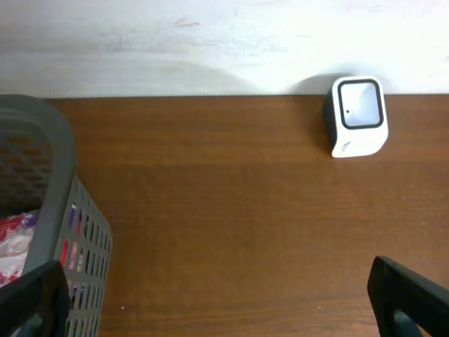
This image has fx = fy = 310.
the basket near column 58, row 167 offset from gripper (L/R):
Left by 12.8 cm
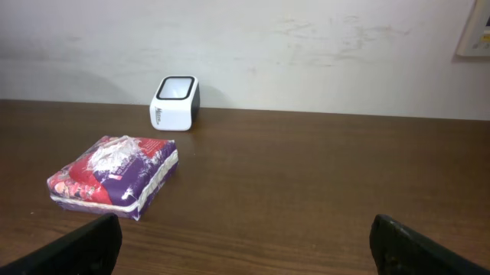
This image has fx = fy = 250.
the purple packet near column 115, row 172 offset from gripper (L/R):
Left by 15.9 cm
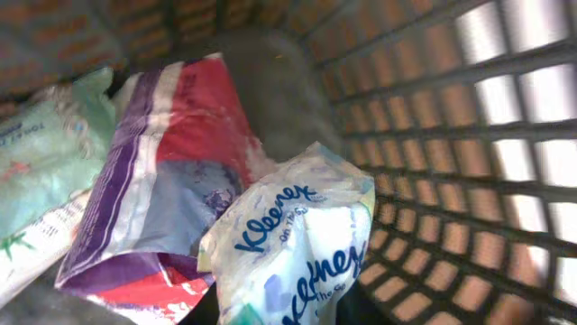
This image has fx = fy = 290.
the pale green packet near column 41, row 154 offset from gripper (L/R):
Left by 15.0 cm
